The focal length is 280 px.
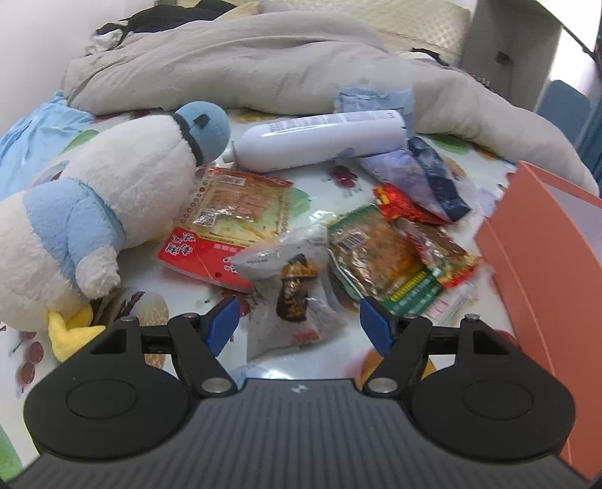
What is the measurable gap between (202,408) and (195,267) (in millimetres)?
169

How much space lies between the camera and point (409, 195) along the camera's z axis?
310mm

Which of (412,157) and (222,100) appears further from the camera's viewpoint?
(222,100)

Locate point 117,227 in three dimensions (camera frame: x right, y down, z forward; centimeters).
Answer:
(-12.4, -0.6, 16.1)

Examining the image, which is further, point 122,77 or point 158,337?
point 122,77

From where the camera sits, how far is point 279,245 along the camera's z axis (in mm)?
187

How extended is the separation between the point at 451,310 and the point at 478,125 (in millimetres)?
461

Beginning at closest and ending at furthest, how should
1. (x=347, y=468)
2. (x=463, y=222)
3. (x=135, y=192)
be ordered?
1. (x=347, y=468)
2. (x=135, y=192)
3. (x=463, y=222)

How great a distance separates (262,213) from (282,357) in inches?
5.70

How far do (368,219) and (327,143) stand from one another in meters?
0.104

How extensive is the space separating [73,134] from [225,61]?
0.322 metres

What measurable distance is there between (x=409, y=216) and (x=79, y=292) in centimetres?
30.0

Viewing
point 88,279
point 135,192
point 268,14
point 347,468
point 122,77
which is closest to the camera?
point 347,468

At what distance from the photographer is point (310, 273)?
0.588 feet

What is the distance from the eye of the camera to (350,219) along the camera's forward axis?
0.889 ft

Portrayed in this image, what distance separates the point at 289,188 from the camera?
317 millimetres

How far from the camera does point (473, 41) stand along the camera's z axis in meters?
1.259

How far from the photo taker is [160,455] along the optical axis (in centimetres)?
3.6

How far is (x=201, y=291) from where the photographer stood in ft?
0.686

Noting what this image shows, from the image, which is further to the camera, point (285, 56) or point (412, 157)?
point (285, 56)

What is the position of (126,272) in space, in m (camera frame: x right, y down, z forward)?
(-0.151, 0.032, 0.208)

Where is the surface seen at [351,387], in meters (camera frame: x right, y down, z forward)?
(0.012, 0.037, 0.060)

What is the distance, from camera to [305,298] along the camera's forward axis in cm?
17.7
